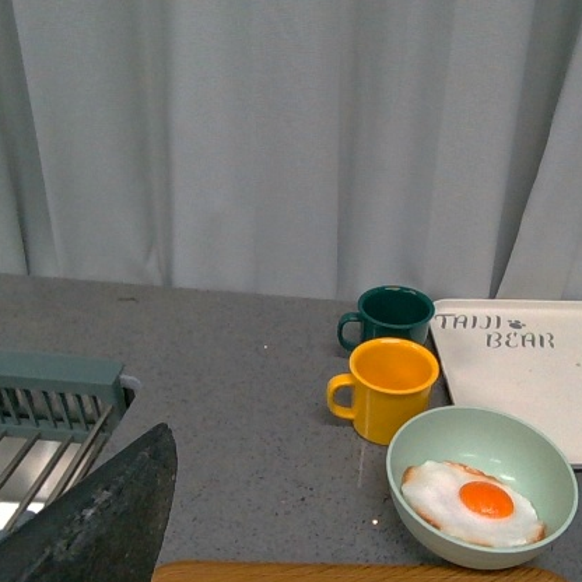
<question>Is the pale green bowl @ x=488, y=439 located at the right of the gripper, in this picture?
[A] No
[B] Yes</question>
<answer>B</answer>
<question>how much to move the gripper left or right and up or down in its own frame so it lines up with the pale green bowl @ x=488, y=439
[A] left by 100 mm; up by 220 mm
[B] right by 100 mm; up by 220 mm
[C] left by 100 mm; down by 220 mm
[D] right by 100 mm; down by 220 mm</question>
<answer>D</answer>
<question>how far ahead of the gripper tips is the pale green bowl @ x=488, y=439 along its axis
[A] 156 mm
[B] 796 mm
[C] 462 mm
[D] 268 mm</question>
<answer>D</answer>
